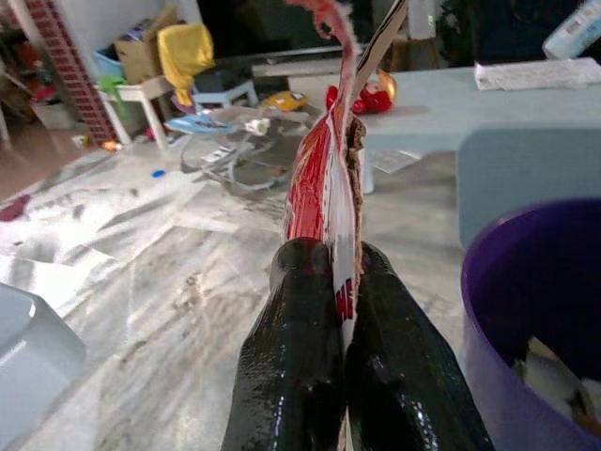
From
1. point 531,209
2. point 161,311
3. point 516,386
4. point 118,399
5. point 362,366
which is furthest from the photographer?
point 161,311

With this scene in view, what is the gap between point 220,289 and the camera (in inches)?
48.70

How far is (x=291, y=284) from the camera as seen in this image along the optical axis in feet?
0.230

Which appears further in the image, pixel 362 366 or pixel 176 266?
pixel 176 266

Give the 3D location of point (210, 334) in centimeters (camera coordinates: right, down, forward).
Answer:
(-26.8, 30.9, 110.0)

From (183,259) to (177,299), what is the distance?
194 millimetres

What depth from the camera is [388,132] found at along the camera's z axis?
90.7 cm

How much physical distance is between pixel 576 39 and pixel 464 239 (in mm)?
1147

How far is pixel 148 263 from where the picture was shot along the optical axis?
4.604 feet

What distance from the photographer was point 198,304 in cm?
119.9

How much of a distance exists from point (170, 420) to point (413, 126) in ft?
3.008

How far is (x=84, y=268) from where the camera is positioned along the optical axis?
1.438m

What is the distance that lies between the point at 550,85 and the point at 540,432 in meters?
1.007

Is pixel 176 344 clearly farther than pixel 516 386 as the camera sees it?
Yes

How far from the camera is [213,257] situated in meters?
1.369

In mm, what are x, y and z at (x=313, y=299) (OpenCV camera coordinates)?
(2, 13, 67)

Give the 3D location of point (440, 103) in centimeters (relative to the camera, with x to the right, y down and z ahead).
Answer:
(36.2, -32.5, 99.8)

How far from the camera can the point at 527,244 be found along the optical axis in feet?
1.347

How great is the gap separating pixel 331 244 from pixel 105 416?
1.100 m

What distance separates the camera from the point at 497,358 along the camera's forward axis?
0.276 metres

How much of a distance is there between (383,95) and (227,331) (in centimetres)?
77.4

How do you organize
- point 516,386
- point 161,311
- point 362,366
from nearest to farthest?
point 362,366 < point 516,386 < point 161,311
